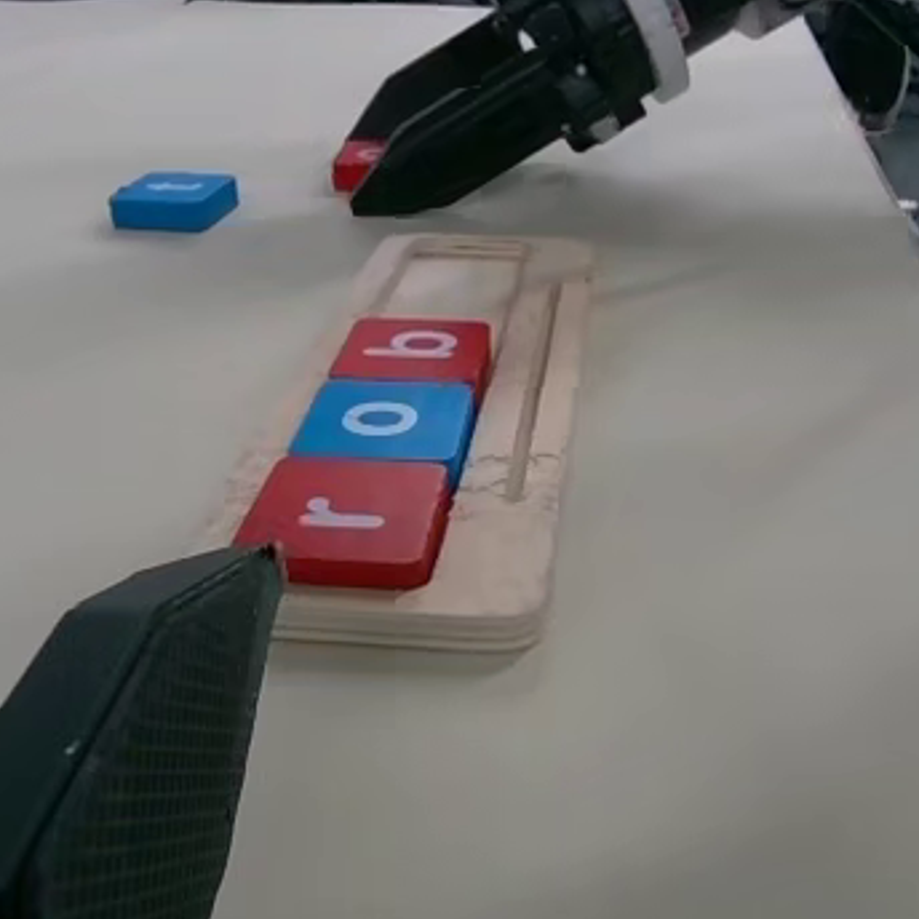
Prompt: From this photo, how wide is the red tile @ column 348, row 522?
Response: I'd put it at 1.2in.

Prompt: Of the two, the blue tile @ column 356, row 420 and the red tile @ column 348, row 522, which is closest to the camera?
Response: I'd say the red tile.

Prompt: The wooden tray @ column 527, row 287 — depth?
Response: About 9.9in from the camera.

